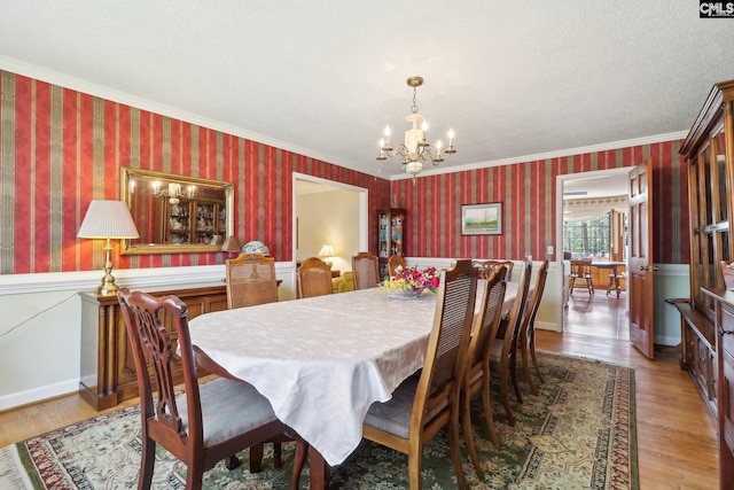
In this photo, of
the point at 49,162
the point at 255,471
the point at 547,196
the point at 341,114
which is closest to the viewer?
the point at 255,471

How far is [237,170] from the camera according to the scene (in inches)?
147

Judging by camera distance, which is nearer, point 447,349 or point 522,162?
point 447,349

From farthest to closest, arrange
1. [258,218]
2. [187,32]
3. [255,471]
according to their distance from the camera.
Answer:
[258,218] > [187,32] > [255,471]

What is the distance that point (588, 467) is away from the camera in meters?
1.75

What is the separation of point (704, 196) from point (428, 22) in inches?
104

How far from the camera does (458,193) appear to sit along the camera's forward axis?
5383mm

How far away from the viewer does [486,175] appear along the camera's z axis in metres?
5.12

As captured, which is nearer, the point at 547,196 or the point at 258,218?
the point at 258,218

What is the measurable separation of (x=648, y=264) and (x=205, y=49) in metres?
4.16

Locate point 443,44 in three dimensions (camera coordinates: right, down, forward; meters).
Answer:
(0.46, -1.21, 2.12)

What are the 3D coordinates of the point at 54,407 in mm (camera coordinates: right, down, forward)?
(-2139, 1115, 2410)

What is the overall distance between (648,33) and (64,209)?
13.1 feet

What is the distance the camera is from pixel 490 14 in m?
1.85

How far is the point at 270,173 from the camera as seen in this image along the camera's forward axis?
13.3ft

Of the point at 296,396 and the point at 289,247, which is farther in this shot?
the point at 289,247

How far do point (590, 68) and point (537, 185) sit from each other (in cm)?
247

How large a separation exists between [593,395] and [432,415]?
188cm

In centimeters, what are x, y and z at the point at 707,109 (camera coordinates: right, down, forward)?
(224, -89, 232)

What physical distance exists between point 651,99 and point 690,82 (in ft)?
1.06

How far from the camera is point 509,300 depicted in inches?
99.4

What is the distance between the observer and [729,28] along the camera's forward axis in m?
1.95

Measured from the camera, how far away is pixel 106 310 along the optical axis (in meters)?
2.41
